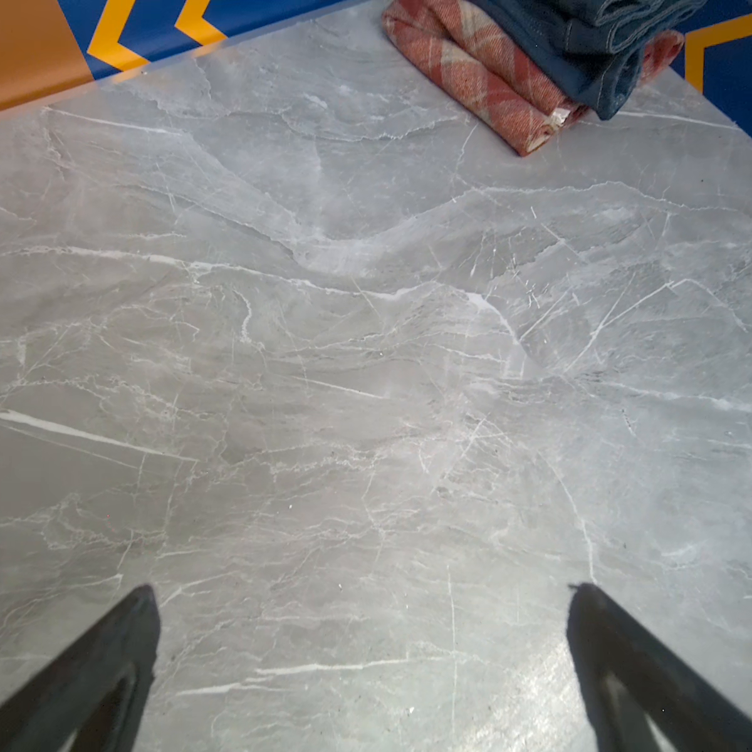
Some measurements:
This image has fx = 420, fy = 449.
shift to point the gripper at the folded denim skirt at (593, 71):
right: 19.6 cm, up: 13.8 cm
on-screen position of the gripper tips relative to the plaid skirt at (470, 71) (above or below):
below
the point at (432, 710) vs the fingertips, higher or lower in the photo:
lower
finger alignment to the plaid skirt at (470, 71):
right: 10.2 cm, up: 14.3 cm
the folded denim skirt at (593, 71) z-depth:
35.3 cm
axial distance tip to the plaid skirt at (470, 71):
40.1 cm
